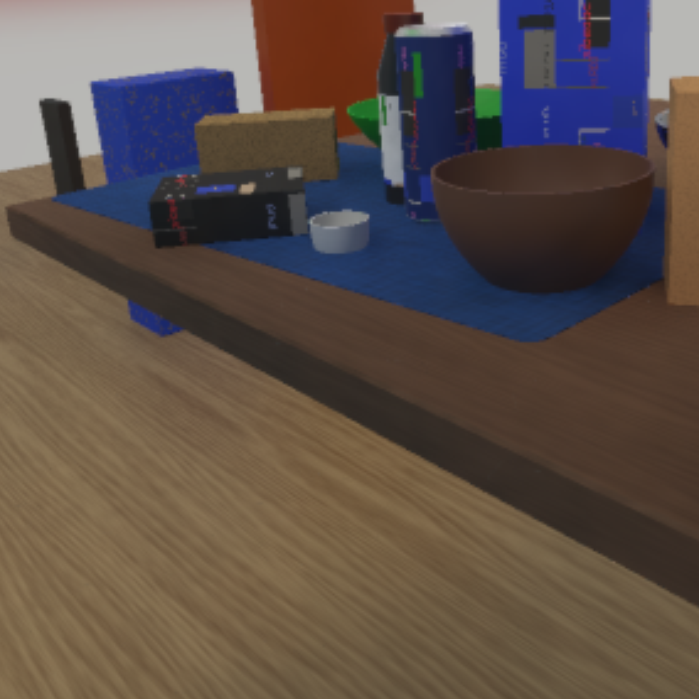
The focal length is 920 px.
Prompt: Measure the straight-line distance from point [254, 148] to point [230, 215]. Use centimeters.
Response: 17.0cm

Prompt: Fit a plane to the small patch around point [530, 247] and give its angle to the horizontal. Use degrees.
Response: 68°

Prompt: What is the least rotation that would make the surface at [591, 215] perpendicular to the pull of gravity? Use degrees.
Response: 81°

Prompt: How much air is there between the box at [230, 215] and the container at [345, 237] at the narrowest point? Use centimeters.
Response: 1.9cm

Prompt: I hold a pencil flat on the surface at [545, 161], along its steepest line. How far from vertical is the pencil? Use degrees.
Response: 6°

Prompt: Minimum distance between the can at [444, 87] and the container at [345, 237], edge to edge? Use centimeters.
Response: 4.3cm

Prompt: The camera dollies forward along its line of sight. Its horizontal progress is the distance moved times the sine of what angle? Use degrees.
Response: 67°

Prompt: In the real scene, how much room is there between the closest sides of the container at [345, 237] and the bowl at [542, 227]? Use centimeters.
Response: 7.1cm

